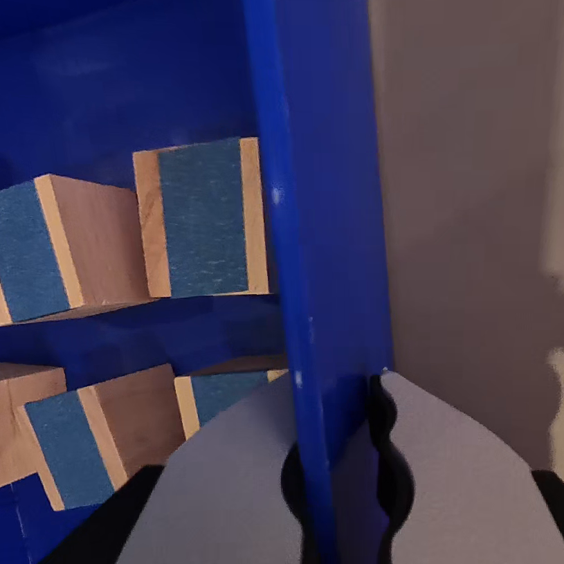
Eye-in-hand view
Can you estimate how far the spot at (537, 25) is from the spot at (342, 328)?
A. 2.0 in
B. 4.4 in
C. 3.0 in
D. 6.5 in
B.
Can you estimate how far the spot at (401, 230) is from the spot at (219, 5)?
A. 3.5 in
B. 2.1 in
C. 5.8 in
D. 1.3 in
A.
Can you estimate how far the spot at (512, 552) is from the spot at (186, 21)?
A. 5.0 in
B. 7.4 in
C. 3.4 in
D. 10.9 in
B.
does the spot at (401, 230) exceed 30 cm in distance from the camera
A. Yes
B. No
B.
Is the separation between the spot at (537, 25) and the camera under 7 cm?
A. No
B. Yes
A.
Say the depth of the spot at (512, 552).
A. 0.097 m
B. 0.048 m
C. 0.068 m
C.
